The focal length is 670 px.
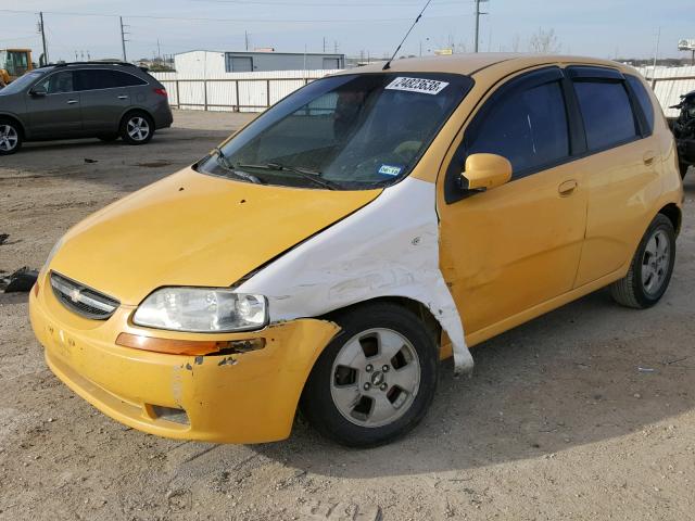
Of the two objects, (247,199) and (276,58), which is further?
(276,58)

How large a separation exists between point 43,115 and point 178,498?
12.7 metres

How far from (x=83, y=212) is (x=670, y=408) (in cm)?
688

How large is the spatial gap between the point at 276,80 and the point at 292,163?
25038mm

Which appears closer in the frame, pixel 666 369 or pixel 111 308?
pixel 111 308

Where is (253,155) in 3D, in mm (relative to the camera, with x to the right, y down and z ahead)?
(-544, -607, 3889)

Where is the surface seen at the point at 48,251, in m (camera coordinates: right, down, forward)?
(-2.82, -0.09, 6.32)

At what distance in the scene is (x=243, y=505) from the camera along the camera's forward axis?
270 centimetres

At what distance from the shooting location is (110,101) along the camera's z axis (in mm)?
14352

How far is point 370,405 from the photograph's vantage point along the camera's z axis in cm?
304

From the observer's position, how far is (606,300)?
5.05 meters

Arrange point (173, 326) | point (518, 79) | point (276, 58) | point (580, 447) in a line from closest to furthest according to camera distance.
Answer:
1. point (173, 326)
2. point (580, 447)
3. point (518, 79)
4. point (276, 58)

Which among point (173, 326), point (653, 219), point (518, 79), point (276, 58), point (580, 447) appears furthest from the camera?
point (276, 58)

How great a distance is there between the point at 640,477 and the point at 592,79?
8.11ft

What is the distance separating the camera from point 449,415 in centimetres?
339

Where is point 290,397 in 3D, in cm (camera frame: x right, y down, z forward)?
(-23, 55, 270)

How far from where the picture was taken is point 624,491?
277cm

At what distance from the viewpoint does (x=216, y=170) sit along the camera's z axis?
383cm

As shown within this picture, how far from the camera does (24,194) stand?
9.30m

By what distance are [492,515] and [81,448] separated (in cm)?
186

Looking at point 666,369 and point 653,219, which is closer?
point 666,369

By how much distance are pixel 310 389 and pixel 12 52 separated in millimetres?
36156

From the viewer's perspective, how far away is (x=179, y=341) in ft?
8.39
